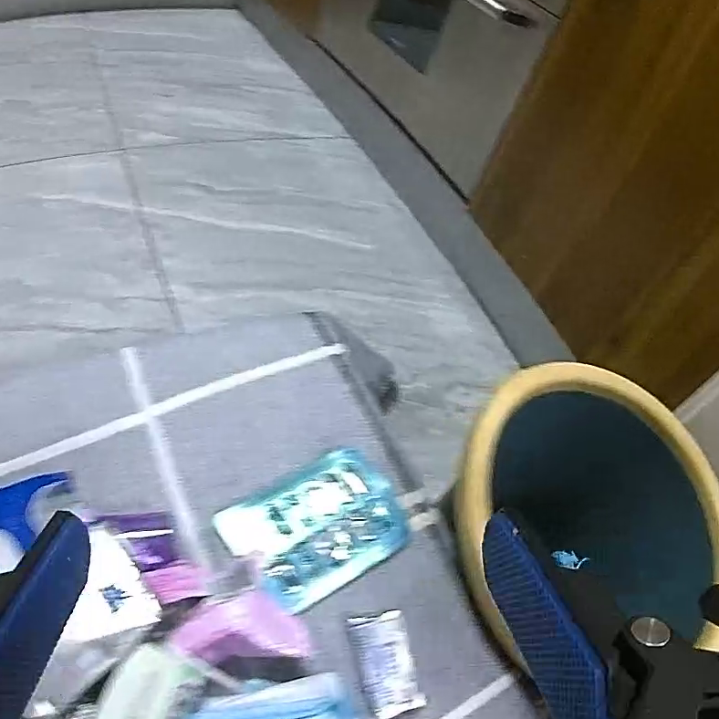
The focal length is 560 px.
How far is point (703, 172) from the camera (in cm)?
42.1
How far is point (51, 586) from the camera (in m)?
0.093
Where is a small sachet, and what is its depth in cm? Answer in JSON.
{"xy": [385, 661], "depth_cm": 26.1}
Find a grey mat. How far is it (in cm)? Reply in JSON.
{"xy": [257, 379], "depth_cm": 36.3}
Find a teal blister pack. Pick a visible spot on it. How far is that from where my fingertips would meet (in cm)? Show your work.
Where the fingertips would meet: at (286, 520), depth ≈ 13.1 cm
Teal blister pack: at (312, 525), depth ≈ 30.4 cm
Ahead = object depth - fingertip depth = 30.4 - 13.1 = 17.3 cm
Right of the fingertips ≈ 1.4 cm
Down from the fingertips ≈ 4.9 cm
Distance = √(ahead² + right² + down²) = √(17.3² + 1.4² + 4.9²) = 18.0 cm
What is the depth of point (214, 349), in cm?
37.0
